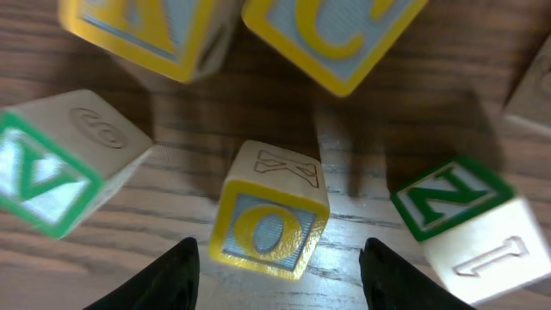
[INFO] claw alignment to the green-faced cube located at (467, 215): Right 53 millimetres; up 24 millimetres.
[INFO] claw alignment to the yellow-faced cube located at (333, 34): Right 13 millimetres; up 69 millimetres.
